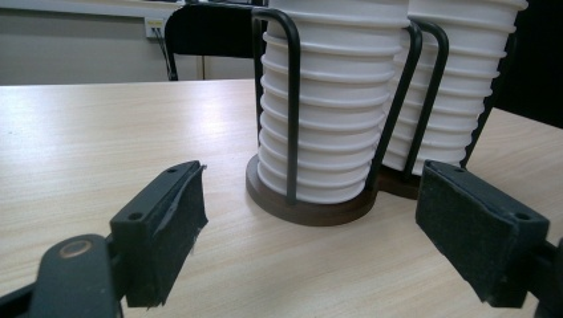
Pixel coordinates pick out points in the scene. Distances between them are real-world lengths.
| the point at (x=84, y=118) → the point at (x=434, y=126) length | 35.4cm. |
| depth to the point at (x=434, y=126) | 21.5cm. |
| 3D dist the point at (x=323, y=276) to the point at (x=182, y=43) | 100.4cm. |
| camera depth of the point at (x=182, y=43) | 97.7cm. |
